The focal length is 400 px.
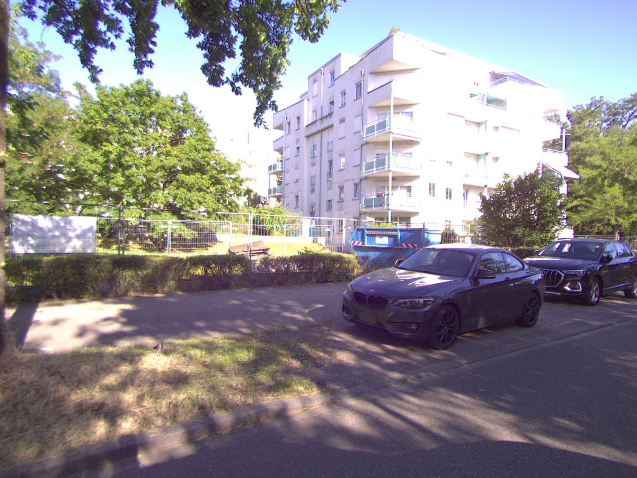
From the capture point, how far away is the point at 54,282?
802 centimetres

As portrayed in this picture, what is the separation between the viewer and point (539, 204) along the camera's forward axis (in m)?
20.8

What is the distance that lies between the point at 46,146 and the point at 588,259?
22771 millimetres

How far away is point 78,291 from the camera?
8.26 m

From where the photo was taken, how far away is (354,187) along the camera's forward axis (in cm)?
3533

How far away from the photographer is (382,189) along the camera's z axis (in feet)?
108

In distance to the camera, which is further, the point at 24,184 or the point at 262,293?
the point at 24,184

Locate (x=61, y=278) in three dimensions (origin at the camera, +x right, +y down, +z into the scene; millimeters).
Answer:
(-5378, 792, 8090)

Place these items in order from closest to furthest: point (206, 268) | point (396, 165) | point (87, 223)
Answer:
1. point (206, 268)
2. point (87, 223)
3. point (396, 165)

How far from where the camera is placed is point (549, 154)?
40144 mm

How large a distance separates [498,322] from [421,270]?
210cm

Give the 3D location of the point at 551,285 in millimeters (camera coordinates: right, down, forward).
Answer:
(5755, 1103, 10065)

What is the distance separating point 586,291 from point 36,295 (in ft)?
40.8

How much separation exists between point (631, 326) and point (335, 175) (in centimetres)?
3014

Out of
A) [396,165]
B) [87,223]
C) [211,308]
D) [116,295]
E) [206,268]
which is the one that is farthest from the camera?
[396,165]

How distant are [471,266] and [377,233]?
11.2 m

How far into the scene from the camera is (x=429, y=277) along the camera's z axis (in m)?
6.11

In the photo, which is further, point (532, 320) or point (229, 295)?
point (229, 295)

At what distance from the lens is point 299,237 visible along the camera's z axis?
36572 millimetres

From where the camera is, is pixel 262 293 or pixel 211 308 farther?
pixel 262 293

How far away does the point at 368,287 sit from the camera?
5995 mm

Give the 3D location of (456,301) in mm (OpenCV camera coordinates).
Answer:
(2033, 883, 5940)

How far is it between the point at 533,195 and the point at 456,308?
18525 millimetres
